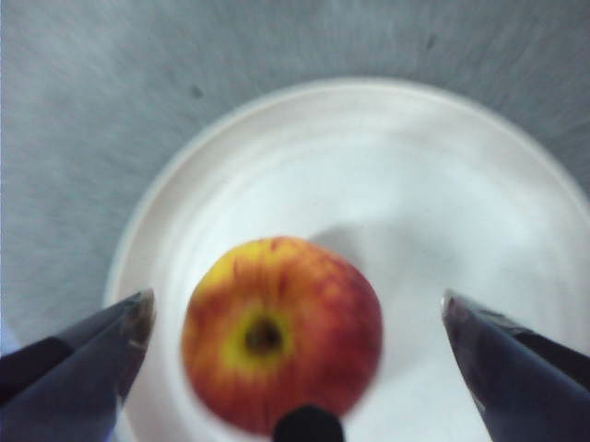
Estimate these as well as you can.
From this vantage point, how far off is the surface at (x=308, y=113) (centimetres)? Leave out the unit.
20.2
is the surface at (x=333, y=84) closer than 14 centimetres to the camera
no
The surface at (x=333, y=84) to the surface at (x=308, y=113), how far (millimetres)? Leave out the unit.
24
